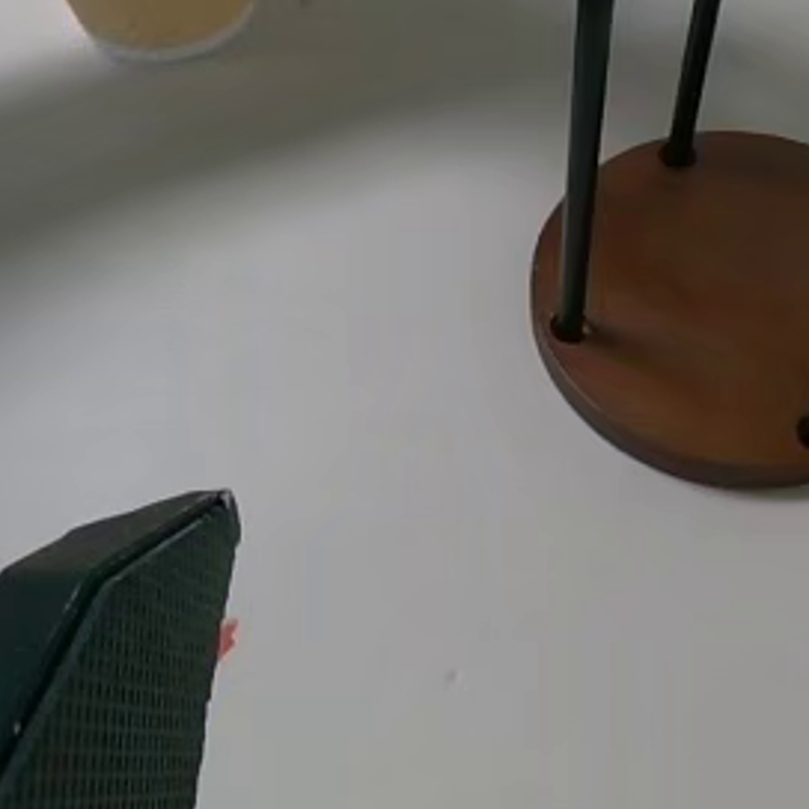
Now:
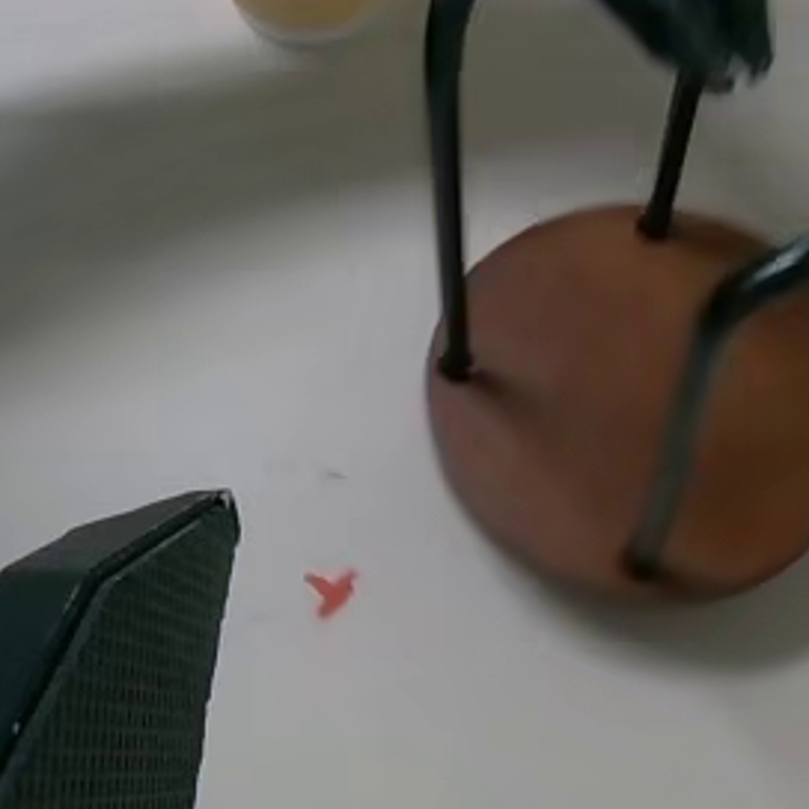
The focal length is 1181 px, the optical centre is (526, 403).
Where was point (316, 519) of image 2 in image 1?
hidden
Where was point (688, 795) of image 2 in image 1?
out of view
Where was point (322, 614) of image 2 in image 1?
hidden
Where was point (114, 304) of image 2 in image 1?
out of view
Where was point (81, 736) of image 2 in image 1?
on the gripper
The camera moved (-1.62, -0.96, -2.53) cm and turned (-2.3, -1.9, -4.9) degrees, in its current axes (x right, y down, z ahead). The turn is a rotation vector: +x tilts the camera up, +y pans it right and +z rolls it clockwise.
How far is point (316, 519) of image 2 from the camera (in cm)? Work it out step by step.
In image 1: hidden, so can't triangulate
Depth ≈ 28.9 cm
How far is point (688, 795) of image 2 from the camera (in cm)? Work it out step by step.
In image 1: out of view, so can't triangulate
Depth ≈ 25.9 cm
